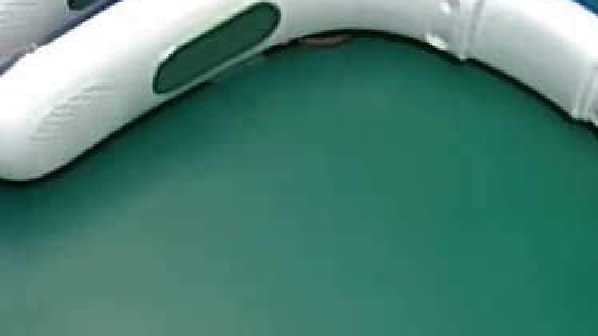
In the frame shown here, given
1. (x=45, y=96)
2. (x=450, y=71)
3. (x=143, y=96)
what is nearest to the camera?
(x=45, y=96)

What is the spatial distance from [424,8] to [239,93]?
7.9 centimetres

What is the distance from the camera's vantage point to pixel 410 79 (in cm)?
49.6

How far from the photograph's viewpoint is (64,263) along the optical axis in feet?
1.428

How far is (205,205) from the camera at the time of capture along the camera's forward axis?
1.492 feet

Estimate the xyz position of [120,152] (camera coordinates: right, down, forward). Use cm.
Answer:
(-6.8, -0.6, 46.1)

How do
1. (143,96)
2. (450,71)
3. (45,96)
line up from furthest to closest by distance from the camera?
(450,71), (143,96), (45,96)

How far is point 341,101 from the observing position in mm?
486

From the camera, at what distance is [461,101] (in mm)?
490

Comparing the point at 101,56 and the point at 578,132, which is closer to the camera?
the point at 101,56

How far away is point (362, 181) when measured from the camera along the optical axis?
459 mm

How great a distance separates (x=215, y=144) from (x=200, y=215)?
0.034 m

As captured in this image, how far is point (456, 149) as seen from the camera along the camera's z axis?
472mm

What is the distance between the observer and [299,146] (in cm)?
47.0

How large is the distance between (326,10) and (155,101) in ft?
0.250

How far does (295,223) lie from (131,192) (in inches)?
2.48

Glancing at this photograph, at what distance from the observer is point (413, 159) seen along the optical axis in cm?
46.8

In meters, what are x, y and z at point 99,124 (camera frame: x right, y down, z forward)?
(-0.073, -0.016, 0.443)

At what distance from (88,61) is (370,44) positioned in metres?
0.131

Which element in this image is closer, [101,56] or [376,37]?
[101,56]

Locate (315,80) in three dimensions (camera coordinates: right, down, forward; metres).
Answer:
(0.007, -0.035, 0.493)

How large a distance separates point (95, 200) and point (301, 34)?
0.107 meters
